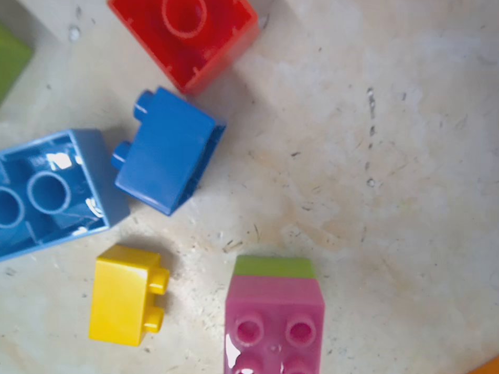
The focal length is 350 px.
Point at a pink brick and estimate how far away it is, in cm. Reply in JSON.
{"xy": [273, 307], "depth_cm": 11.1}
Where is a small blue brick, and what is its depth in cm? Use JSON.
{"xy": [161, 162], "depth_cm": 10.5}
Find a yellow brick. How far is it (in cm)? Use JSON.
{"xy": [133, 278], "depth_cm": 12.9}
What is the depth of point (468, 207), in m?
0.144
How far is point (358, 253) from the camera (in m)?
0.147
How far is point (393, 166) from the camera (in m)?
0.139
